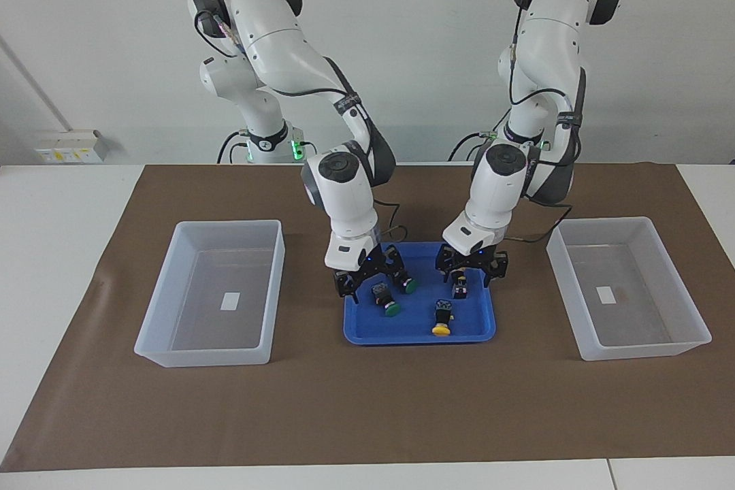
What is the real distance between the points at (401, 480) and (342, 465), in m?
0.113
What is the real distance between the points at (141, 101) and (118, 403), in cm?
138.8
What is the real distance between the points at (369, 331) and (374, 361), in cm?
6.8
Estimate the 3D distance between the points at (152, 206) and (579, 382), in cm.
115.2
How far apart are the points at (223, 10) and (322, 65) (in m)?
0.207
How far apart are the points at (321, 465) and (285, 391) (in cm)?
16.0
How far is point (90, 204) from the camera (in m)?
1.132
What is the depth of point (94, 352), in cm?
88.7
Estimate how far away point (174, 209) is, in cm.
112.6
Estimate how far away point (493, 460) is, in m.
0.788
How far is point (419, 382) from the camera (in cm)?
87.1
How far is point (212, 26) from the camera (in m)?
0.776
